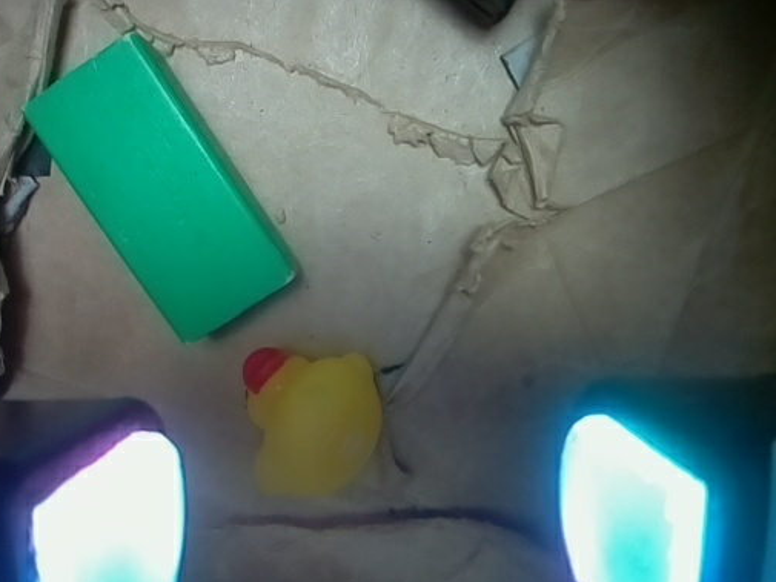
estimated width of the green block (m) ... 0.030
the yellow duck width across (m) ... 0.028
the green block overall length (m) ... 0.061
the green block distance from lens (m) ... 0.103
